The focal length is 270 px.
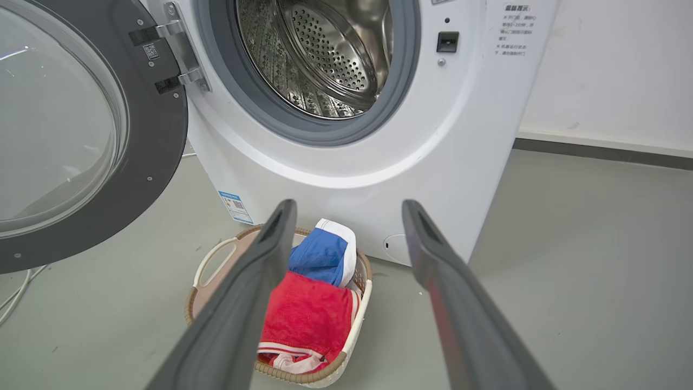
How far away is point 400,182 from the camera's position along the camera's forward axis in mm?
446

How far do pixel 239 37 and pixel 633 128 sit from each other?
3.596 ft

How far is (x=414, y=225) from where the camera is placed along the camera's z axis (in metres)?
0.095

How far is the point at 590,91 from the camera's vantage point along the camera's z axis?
74.8 cm

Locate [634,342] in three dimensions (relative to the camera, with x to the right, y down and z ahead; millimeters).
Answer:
(542, 283, 465)

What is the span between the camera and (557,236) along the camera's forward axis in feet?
2.146

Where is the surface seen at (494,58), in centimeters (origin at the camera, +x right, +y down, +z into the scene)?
(16.1, -14.3, 28.5)

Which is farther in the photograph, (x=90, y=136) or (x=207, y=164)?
(x=207, y=164)

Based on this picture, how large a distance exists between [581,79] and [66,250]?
1.233m

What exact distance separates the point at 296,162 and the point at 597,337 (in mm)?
663

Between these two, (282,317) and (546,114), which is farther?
(546,114)

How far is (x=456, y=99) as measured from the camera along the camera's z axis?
34.3cm

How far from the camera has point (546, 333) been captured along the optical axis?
498 millimetres

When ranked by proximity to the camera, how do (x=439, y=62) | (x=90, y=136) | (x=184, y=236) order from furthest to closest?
1. (x=184, y=236)
2. (x=90, y=136)
3. (x=439, y=62)

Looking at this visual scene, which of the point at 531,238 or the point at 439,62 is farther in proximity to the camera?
the point at 531,238

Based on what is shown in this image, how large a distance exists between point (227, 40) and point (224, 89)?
0.078 meters

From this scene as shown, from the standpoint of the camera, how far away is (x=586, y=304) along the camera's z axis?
527 millimetres

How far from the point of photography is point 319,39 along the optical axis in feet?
2.380

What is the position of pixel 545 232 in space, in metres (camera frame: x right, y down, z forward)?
(0.510, 0.106, 0.667)

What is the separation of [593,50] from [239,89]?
2.970 ft

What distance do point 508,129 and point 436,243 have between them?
1.022 feet

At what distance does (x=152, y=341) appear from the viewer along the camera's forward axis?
0.555 m

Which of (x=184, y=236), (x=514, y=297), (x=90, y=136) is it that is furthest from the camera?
(x=184, y=236)
